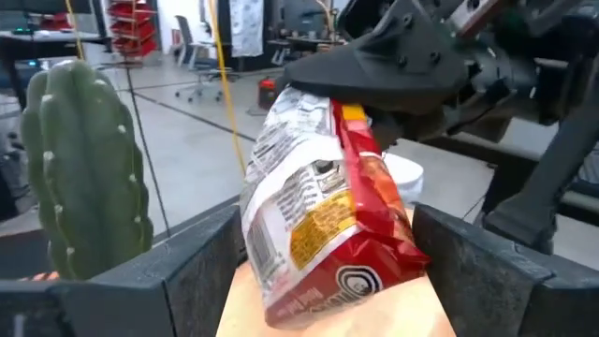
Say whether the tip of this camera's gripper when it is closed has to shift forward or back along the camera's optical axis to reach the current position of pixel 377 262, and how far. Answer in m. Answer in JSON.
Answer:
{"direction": "back", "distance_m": 0.023}

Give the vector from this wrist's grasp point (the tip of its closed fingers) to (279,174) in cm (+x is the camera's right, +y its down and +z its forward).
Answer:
(-1.8, -1.8, 0.3)

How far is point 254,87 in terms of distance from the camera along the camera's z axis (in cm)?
505.6

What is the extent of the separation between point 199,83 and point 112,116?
5.046 meters

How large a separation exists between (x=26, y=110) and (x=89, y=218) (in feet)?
0.235

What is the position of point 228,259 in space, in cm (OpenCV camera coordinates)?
(-2.2, 2.7, 9.2)

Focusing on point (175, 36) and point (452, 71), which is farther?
point (175, 36)

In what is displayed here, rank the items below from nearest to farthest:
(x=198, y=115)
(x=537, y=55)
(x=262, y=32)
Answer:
(x=537, y=55)
(x=198, y=115)
(x=262, y=32)

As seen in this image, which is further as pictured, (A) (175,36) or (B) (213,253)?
(A) (175,36)

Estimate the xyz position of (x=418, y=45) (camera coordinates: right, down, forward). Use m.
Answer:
(0.053, -0.057, 0.136)

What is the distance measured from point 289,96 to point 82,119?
0.132 m

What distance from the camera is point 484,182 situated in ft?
8.268

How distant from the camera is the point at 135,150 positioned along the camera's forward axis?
209 millimetres

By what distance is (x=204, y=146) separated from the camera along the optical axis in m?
3.007

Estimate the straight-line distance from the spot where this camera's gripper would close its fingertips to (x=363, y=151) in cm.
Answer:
2.9

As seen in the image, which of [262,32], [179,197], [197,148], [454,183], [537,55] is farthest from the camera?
[262,32]

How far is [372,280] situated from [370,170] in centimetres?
3.6

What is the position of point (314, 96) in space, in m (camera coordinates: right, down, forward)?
(0.005, -0.032, 0.128)

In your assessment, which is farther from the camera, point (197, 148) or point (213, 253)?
point (197, 148)

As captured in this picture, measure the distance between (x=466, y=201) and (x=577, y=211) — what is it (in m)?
1.702

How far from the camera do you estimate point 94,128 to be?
0.181 meters

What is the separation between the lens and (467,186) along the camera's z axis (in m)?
2.423

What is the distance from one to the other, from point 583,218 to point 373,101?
792 millimetres

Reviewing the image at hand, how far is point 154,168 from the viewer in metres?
2.560

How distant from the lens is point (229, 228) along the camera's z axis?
9.2cm

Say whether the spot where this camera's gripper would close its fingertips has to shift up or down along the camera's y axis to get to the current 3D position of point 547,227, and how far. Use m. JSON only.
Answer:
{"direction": "down", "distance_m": 0.059}

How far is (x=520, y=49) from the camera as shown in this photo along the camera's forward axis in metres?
0.180
